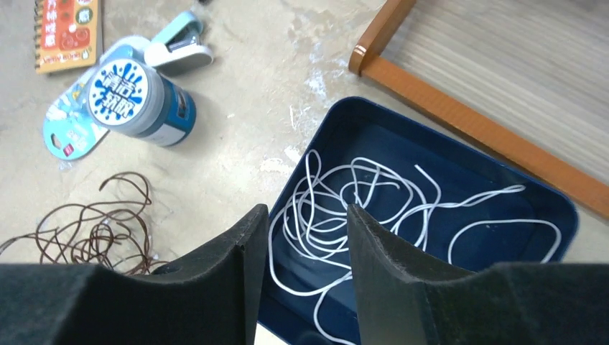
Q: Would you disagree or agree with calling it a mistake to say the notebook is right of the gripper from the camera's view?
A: agree
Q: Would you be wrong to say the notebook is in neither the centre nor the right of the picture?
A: no
